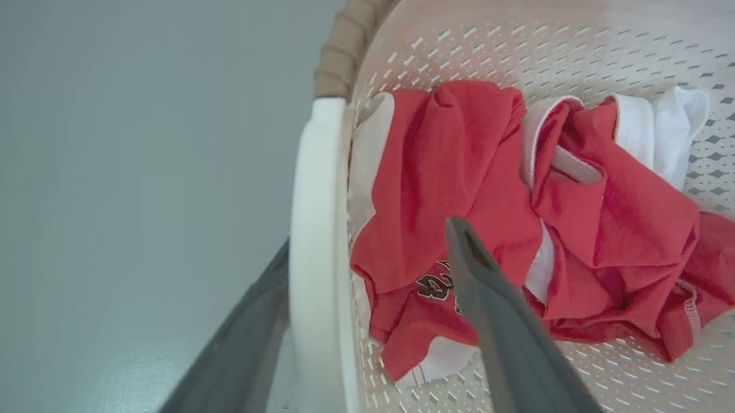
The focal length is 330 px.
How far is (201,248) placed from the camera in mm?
239

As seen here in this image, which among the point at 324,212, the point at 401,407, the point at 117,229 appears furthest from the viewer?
the point at 117,229

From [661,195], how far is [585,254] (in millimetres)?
51

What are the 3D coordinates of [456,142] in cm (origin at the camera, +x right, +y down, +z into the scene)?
(4.6, -3.3, 16.5)

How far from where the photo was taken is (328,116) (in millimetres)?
80

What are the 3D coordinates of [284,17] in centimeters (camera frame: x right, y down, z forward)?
(-6.5, -14.7, 25.4)

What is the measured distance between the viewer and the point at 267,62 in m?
0.252

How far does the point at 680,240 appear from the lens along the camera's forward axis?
168 mm

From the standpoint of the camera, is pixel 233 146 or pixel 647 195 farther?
pixel 233 146

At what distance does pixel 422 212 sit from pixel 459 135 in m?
0.044

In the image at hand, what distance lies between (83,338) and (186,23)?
0.242 m

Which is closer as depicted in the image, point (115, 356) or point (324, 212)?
point (324, 212)

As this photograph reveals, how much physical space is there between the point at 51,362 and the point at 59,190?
0.123 metres

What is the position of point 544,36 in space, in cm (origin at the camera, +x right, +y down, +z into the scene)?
(8.8, -8.5, 15.6)

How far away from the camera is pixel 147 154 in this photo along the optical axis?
23.7 centimetres

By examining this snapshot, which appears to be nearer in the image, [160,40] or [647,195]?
[647,195]

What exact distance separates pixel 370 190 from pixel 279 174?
0.385 feet

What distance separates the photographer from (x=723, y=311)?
0.180 m

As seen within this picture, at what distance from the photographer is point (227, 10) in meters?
0.249

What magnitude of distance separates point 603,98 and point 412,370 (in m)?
0.211

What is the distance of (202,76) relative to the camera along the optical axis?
24.5 centimetres

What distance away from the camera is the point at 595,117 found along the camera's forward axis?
0.598 ft

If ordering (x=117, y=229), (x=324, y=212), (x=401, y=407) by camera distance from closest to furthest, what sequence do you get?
(x=324, y=212), (x=401, y=407), (x=117, y=229)
